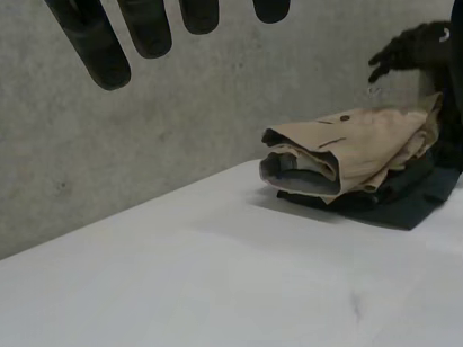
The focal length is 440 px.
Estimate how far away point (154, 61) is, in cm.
79.8
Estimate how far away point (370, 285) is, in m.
0.442
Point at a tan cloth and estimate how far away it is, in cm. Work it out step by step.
Position in the image: (332, 156)
Edges: (260, 172), (437, 135)
Apparent span = sqrt((437 - 260)^2 + (172 - 135)^2) = 181 px
Physical span: about 27.2 cm
Depth = focal length * physical span / apparent span = 440 * 27.2 / 181 = 66.1 cm
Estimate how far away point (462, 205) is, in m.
0.603
